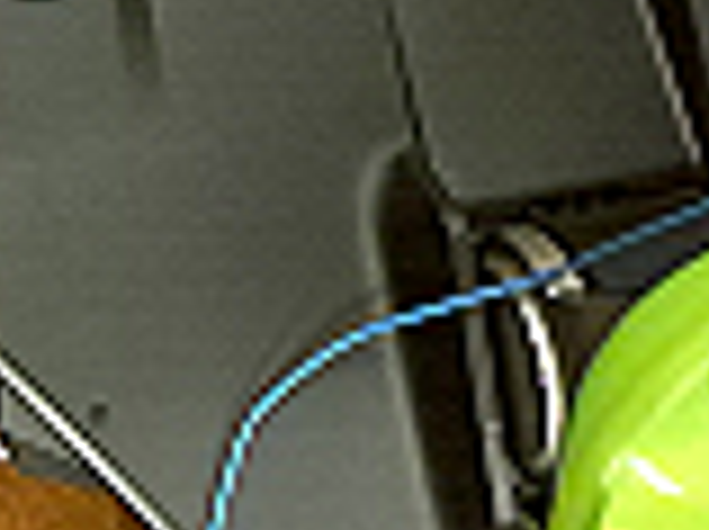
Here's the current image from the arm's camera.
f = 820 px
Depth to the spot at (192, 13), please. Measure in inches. around 16.3 inches
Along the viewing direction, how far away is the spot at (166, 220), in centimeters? around 40.4 centimeters
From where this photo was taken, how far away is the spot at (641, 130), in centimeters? around 49.3 centimeters
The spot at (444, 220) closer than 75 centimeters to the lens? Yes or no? yes
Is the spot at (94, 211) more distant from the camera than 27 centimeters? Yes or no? yes
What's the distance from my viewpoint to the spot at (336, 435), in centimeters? around 40.2 centimeters
